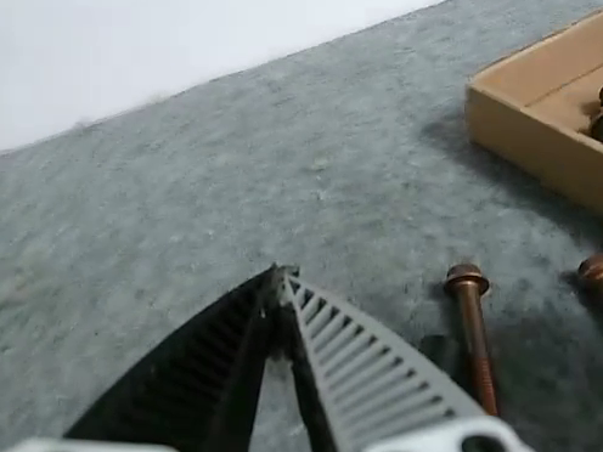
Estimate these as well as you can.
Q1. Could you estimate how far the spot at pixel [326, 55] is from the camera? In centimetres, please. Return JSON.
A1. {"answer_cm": 45.4}

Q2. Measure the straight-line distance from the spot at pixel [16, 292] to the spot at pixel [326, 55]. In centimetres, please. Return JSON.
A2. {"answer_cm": 29.2}

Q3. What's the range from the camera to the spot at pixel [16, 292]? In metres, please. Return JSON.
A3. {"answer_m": 0.315}

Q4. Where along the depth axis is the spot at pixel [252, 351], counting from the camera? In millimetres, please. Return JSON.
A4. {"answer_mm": 105}

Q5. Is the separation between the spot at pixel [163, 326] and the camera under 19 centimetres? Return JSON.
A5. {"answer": false}

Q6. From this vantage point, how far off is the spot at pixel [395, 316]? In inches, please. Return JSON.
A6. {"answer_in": 10.0}

